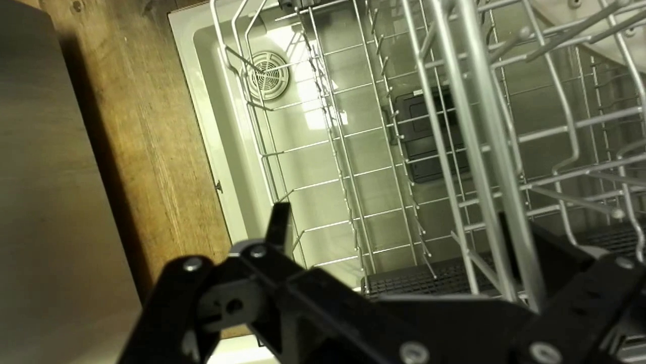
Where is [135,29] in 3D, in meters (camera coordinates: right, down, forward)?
(-0.417, -0.336, 0.813)

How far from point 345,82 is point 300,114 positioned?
9.1cm

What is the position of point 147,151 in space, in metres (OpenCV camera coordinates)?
(-0.403, -0.070, 0.840)

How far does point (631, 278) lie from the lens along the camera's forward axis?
11.1 centimetres

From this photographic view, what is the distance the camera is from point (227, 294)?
0.111m

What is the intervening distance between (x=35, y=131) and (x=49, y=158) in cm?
5.1

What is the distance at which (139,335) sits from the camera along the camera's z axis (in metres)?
0.081

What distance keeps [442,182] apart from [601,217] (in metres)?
0.237

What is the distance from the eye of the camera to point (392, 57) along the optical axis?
593 mm

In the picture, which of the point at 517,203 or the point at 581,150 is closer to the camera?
the point at 517,203

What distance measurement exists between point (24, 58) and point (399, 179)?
2.290ft

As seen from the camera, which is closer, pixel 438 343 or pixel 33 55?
pixel 438 343

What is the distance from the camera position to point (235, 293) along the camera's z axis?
112 mm

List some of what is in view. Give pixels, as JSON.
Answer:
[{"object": "top rack", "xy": [476, 156]}]

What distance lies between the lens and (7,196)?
22.45 inches

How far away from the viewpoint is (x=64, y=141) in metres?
0.700

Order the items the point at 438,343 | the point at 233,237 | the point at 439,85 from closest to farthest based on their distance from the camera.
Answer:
the point at 438,343, the point at 439,85, the point at 233,237

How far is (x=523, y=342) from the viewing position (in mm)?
74
